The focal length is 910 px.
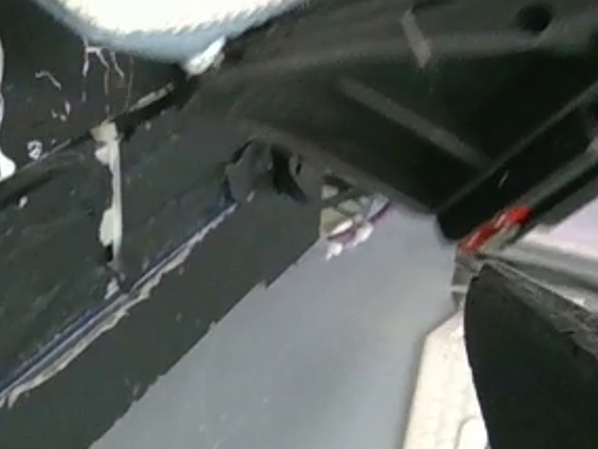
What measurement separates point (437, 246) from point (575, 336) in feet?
2.14

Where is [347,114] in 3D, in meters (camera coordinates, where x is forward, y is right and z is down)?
(0.222, 0.011, -0.027)

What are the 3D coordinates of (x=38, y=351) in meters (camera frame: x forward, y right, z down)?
(0.319, -0.093, 0.045)

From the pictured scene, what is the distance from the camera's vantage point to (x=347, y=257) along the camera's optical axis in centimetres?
57.6

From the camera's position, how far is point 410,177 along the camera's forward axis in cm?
24.1

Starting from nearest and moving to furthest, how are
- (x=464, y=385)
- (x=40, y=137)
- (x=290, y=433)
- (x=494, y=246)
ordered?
(x=494, y=246) → (x=40, y=137) → (x=290, y=433) → (x=464, y=385)

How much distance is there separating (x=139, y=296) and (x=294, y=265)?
15.0 centimetres

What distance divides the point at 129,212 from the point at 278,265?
0.479 ft

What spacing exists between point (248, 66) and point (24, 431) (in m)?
0.18

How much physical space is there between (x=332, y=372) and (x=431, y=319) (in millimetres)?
210

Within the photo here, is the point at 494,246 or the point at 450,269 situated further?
the point at 450,269

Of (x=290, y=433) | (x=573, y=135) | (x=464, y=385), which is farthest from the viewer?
(x=464, y=385)

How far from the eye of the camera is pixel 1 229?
28.9cm

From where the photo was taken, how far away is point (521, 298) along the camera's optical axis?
0.13 metres

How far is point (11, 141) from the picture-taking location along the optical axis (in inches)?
11.00

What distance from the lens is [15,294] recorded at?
0.987ft

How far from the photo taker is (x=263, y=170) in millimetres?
446

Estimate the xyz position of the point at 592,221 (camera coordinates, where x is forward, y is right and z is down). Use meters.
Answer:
(0.763, 0.236, -0.004)

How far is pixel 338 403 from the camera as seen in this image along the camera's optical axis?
63.2cm

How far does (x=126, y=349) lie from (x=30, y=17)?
15.1 cm

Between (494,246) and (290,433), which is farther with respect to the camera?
(290,433)

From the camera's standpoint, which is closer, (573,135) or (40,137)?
(573,135)

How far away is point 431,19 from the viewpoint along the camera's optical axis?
0.683 ft
